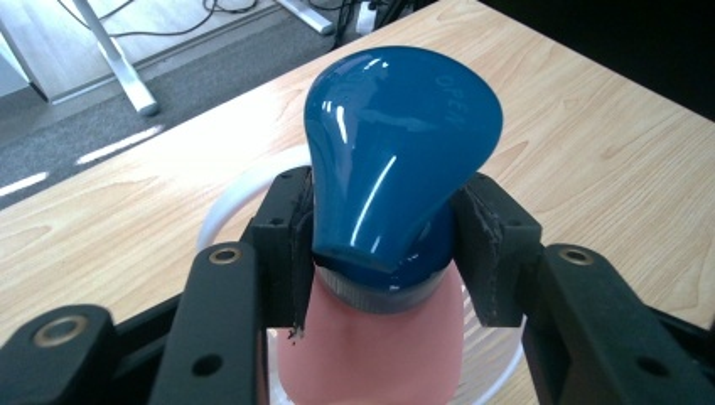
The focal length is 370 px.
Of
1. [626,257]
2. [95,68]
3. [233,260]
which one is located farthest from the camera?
[95,68]

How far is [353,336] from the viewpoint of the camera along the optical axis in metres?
0.089

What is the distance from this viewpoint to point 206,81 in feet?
4.549

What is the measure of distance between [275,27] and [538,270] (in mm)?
1738

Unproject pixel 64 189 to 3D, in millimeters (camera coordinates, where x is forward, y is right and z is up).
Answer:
(300, -242, 11)

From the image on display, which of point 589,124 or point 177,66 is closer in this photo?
point 589,124

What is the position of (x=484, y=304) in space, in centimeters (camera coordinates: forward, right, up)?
(8.4, 2.9, -2.3)

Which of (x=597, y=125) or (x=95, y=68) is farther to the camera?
(x=95, y=68)

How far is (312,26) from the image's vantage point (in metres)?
1.556

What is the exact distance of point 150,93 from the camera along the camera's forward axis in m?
1.302

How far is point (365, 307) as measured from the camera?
0.276 ft

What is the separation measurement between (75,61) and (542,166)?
1.820 metres

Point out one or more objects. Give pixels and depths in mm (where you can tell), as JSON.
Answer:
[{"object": "glossy blue flip cap", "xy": [397, 144], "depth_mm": 69}, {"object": "pink bottle", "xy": [371, 350], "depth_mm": 90}, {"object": "white translucent round bowl", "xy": [226, 216]}]

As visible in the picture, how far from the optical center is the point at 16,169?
3.803 feet

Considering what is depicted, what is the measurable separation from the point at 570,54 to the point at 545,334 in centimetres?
41.7

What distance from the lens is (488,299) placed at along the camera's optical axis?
0.082 meters

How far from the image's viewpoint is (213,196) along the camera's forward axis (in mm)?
293

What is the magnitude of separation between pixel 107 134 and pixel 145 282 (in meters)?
1.246
